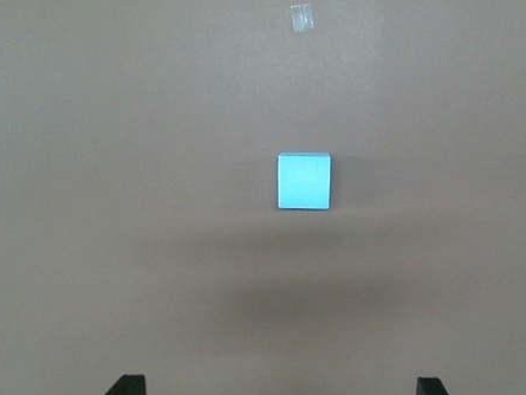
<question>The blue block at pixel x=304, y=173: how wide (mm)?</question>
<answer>Approx. 60 millimetres</answer>
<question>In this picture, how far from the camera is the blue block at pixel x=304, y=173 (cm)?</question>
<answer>Approx. 53.0 centimetres</answer>
